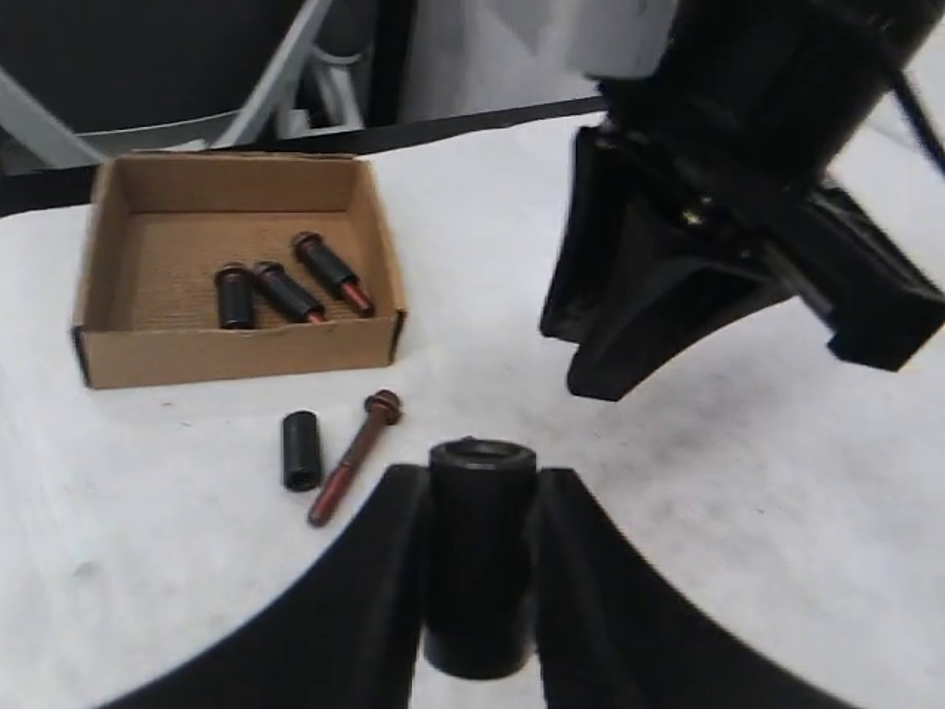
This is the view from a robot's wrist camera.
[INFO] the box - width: 16 centimeters.
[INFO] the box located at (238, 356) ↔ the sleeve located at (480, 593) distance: 28 centimeters.
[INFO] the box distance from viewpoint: 36 centimeters.
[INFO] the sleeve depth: 11 centimeters.
